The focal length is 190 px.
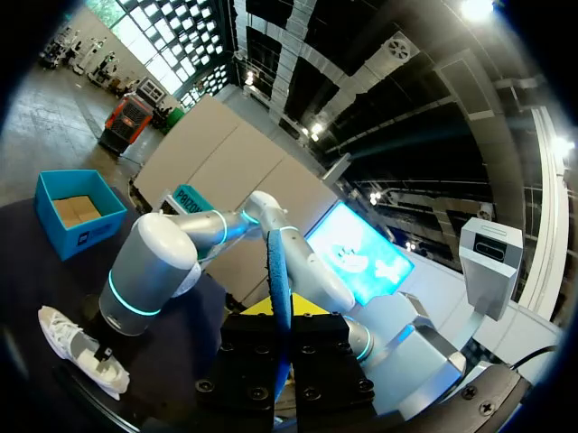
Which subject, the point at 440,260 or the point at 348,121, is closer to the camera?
the point at 348,121

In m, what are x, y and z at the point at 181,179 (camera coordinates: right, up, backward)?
(-1.364, 0.531, -2.162)

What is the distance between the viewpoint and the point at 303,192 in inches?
86.12

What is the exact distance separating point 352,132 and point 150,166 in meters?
5.769

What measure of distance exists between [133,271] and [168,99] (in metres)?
6.746

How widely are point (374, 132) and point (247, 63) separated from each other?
552.6cm

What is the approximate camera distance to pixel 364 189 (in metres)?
7.431

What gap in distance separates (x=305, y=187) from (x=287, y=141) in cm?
612.4

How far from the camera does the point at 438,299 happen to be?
175.9 centimetres

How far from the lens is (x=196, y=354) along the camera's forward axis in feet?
1.643

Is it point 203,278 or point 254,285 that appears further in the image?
point 254,285

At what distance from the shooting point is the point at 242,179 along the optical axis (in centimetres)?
218.9

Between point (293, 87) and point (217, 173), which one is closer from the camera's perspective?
point (217, 173)

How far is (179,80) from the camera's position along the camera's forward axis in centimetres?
467.0

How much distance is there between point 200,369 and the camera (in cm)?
44.7

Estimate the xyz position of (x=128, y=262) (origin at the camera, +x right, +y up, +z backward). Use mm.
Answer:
(-190, -50, -166)

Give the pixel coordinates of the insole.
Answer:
(280,297)

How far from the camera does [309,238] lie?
6.596 ft
